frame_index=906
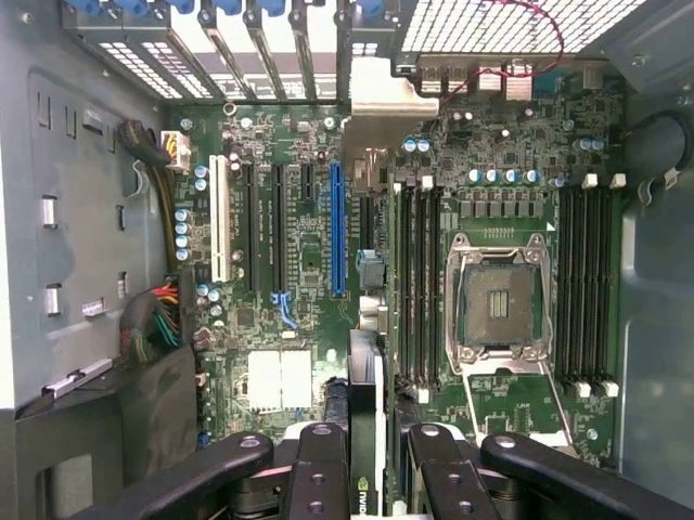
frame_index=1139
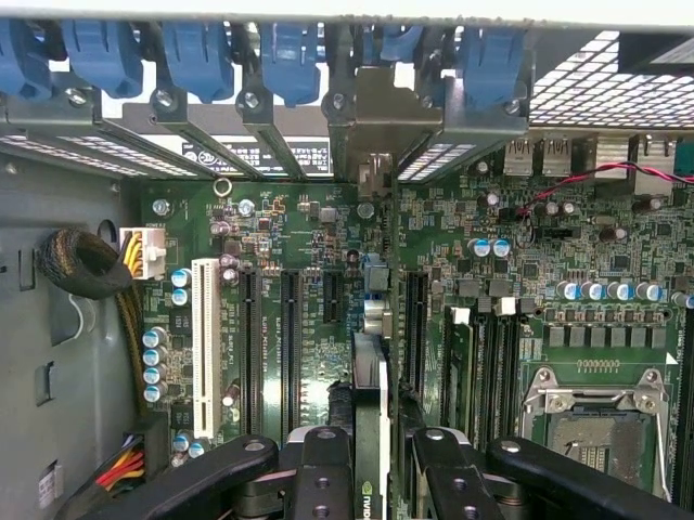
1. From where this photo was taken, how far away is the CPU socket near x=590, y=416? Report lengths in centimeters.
21.7 cm.
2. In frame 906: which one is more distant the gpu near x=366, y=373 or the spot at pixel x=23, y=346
The spot at pixel x=23, y=346.
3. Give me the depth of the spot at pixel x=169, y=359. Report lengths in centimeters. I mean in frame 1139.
21.2 cm.
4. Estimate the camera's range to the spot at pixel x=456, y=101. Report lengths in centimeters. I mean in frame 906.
29.7 cm.
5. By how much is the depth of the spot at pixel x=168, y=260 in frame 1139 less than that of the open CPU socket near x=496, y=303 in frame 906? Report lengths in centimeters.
9.9 cm.
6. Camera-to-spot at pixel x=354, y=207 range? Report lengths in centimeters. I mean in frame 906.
30.2 cm.
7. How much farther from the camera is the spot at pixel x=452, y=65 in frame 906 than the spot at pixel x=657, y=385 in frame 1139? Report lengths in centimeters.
6.1 cm.
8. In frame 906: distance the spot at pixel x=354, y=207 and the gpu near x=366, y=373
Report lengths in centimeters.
18.3 cm.
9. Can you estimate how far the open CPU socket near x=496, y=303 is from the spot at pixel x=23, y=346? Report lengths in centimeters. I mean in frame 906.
27.6 cm.
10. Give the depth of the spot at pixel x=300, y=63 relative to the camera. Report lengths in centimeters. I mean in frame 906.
23.2 cm.
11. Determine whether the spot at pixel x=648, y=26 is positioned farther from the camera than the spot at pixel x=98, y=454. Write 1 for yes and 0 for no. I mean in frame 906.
1
